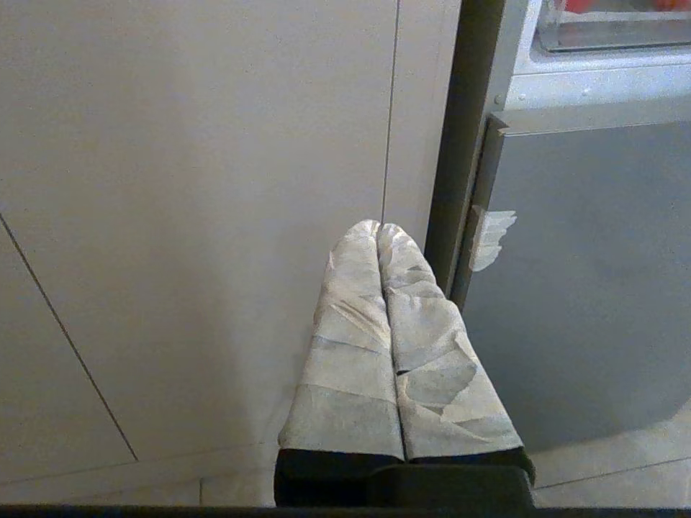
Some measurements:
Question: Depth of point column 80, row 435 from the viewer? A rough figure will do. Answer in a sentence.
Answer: I'd estimate 30 inches.

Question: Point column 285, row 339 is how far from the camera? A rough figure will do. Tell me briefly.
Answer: Somewhere near 29 inches.

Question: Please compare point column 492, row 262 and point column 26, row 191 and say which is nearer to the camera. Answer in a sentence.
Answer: That's point column 26, row 191.

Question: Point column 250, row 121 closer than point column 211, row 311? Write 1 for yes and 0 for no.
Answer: 1

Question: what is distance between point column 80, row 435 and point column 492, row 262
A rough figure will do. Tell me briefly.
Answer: Straight line: 28 inches.

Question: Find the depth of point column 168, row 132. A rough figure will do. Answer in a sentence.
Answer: It's roughly 19 inches from the lens.

